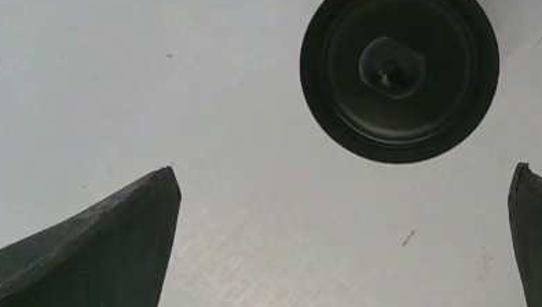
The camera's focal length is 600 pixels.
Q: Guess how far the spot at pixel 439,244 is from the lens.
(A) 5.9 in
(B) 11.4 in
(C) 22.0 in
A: B
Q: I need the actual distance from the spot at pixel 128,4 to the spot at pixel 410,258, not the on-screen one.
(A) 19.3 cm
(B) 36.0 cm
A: A
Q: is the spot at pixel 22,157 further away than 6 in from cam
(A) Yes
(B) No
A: A
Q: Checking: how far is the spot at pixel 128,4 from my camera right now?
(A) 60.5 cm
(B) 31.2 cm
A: B
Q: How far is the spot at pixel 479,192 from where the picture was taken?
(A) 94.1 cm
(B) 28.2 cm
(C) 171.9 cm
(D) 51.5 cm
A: B
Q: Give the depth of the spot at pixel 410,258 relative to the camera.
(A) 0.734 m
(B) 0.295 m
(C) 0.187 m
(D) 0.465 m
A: B
